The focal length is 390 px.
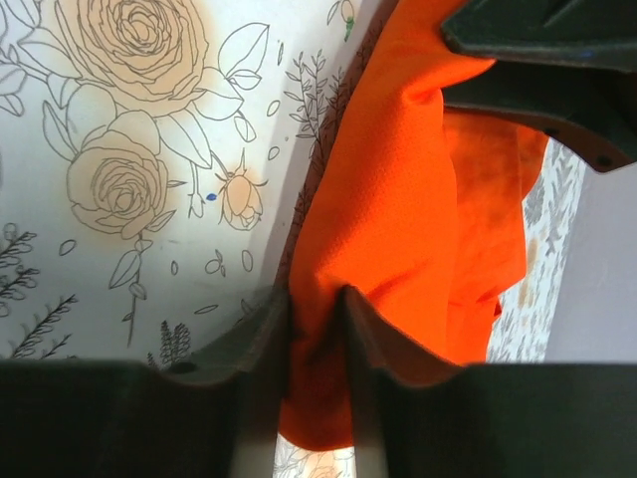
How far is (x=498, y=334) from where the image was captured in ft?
1.192

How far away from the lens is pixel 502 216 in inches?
9.63

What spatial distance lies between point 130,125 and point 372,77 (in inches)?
3.56

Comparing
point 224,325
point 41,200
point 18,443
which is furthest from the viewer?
point 224,325

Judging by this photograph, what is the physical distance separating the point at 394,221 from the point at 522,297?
0.323m

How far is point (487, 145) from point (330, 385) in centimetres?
16.8

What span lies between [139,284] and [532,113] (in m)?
0.182

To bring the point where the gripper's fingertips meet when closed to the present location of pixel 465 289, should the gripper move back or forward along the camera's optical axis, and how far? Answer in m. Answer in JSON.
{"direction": "forward", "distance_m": 0.097}

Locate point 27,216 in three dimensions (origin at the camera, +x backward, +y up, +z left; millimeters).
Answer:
(-90, 6, 68)

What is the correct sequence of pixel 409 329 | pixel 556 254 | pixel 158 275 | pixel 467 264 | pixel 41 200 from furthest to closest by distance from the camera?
pixel 556 254 > pixel 467 264 > pixel 409 329 > pixel 158 275 > pixel 41 200

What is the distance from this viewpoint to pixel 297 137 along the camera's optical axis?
148mm

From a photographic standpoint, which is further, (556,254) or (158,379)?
(556,254)

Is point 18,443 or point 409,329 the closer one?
point 18,443

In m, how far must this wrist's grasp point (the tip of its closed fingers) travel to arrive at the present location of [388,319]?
0.034

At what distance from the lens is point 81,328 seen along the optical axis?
10.3 centimetres

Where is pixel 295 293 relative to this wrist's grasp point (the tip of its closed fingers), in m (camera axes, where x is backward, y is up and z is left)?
(0.007, 0.001, 0.007)

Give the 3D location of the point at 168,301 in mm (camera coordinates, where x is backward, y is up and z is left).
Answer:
(-120, -18, 46)

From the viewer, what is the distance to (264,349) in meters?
0.087

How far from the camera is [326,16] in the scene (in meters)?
0.149

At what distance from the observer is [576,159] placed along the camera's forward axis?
49.7 centimetres

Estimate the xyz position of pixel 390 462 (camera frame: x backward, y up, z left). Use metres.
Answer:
(-0.058, -0.033, -0.011)

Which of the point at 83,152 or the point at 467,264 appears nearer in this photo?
the point at 83,152

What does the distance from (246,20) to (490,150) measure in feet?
0.540

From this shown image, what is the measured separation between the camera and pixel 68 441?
0.098 feet

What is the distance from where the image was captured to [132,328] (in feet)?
0.370

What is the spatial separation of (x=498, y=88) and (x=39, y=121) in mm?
178

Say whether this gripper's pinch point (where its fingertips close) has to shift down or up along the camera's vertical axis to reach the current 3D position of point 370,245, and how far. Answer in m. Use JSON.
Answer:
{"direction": "up", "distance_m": 0.018}
